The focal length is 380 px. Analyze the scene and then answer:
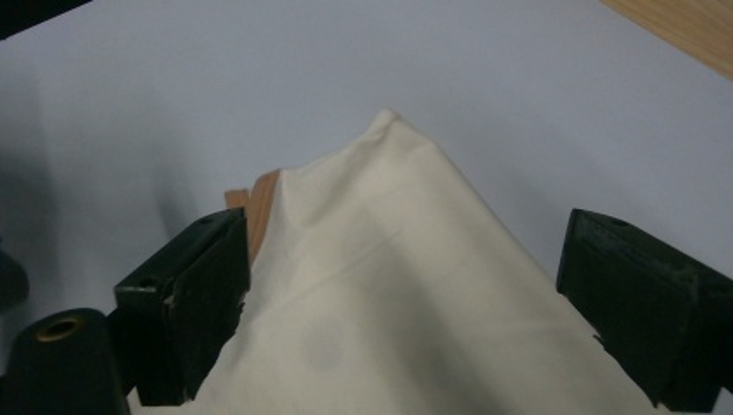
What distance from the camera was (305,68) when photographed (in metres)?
0.244

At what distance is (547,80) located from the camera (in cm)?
21.1

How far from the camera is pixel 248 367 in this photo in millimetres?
162

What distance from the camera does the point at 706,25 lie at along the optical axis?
24.0cm

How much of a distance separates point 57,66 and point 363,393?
32.4 cm

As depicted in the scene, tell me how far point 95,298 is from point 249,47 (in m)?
0.182

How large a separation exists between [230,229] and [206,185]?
14.0 cm

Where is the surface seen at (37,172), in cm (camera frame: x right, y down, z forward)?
(-20.8, -2.2, 23.6)

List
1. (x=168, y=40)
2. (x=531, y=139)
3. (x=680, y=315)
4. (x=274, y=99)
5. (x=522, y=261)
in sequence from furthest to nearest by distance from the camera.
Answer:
1. (x=168, y=40)
2. (x=274, y=99)
3. (x=531, y=139)
4. (x=522, y=261)
5. (x=680, y=315)

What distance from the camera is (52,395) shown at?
4.8cm

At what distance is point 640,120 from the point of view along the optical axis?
190 mm

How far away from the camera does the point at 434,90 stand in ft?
0.720

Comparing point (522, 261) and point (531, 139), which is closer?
point (522, 261)

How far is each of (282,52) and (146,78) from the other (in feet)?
0.326

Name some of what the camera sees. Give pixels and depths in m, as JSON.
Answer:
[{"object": "cream cloth", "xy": [389, 251], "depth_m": 0.177}]

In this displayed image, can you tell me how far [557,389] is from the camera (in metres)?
0.142

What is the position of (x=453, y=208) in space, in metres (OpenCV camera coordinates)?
(0.043, 0.001, 0.183)

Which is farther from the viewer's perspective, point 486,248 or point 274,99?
point 274,99
